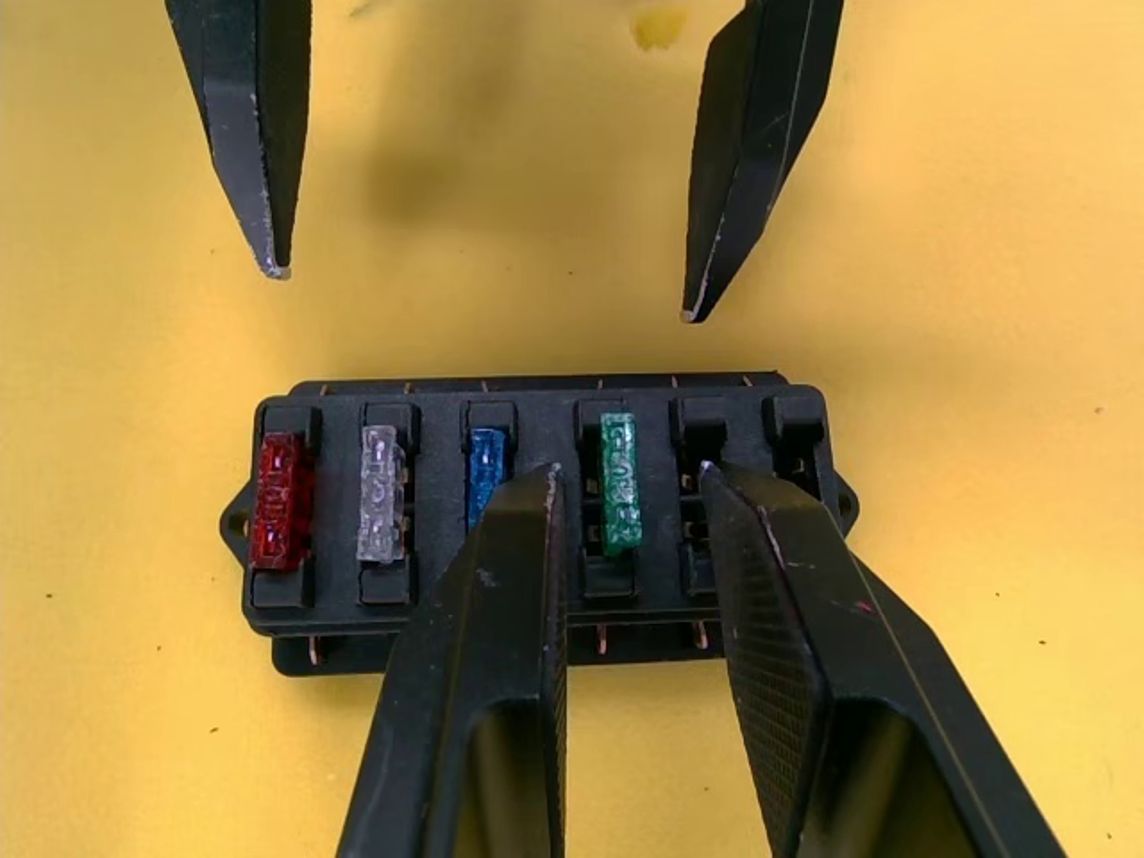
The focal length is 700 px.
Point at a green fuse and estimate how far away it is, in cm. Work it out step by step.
Position in the image: (621, 479)
Edge pixels: (616, 411), (623, 549)
Apparent size = sqrt((623 - 616)^2 + (549 - 411)^2) = 138 px
Physical size: about 2.1 cm
Depth = focal length * physical size / apparent size = 700 * 2.1 / 138 = 10.7 cm
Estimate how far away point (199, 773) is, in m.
0.12
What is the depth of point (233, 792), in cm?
11.7
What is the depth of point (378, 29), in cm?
15.6
